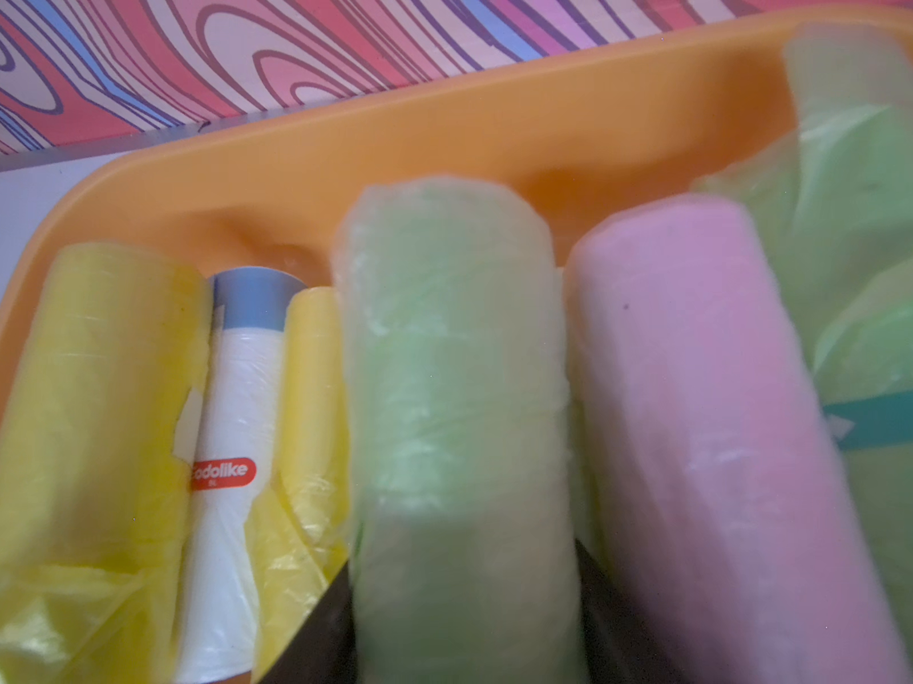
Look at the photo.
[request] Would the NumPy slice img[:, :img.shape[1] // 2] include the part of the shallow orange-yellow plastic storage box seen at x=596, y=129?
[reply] No
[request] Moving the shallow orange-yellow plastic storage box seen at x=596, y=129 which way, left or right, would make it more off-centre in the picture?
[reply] Right
